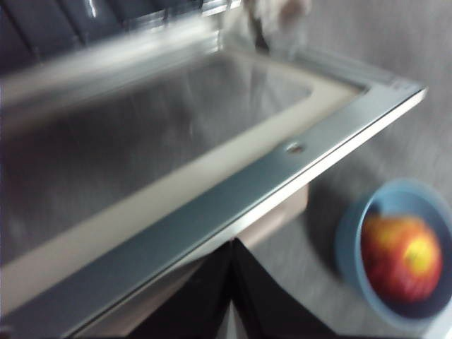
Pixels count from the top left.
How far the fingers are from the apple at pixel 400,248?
0.205 m
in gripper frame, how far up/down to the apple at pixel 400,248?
Down: 0.085 m
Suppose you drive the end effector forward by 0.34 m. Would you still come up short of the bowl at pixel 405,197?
No
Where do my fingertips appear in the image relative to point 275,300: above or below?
Above
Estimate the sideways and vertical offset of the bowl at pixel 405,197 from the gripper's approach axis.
Right: 0.168 m and down: 0.064 m
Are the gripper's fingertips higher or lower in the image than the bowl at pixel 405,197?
Lower
